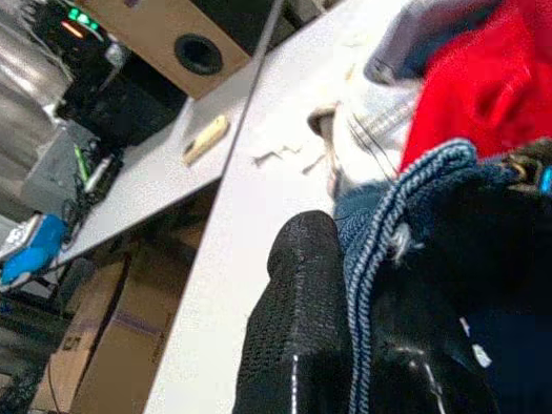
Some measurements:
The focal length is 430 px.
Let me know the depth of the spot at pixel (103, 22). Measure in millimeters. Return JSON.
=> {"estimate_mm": 897}
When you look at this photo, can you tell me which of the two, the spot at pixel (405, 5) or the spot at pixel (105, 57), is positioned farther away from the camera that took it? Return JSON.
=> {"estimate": "spot at pixel (105, 57)"}
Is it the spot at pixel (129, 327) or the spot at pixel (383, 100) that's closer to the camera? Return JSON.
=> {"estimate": "spot at pixel (383, 100)"}
